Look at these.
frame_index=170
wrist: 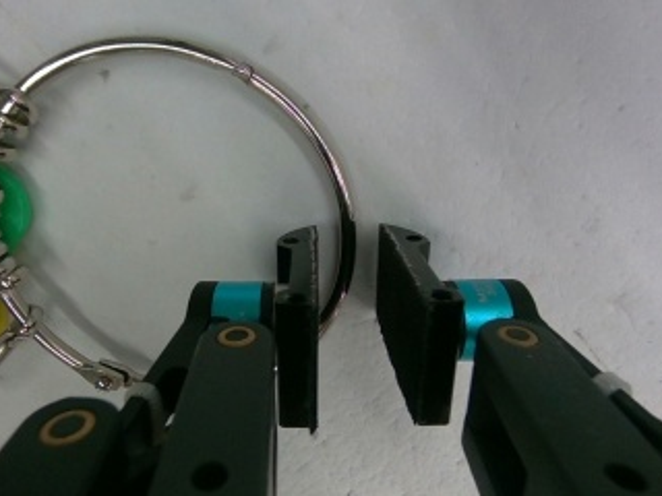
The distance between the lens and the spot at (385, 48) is 95 millimetres.
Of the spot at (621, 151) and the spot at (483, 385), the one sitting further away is the spot at (621, 151).
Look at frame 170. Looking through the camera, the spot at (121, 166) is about 102 millimetres away.
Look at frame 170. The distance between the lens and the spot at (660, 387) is 117 millimetres.
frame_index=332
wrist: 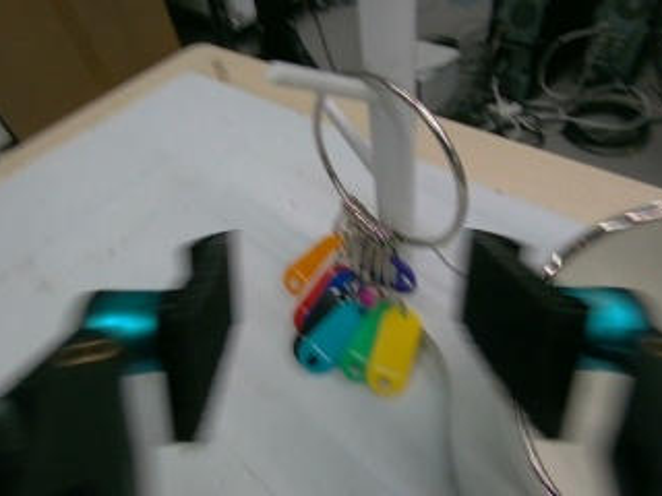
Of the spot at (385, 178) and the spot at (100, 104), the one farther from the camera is the spot at (100, 104).
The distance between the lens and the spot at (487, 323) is 92 millimetres.
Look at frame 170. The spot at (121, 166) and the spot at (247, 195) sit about 31 millimetres from each other.
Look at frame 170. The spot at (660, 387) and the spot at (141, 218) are 135 millimetres apart.
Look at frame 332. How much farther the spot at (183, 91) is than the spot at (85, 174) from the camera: 80 millimetres.
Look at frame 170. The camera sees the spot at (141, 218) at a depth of 106 millimetres.
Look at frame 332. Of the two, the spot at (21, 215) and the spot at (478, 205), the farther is the spot at (21, 215).
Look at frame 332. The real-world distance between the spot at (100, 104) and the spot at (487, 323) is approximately 546 millimetres.
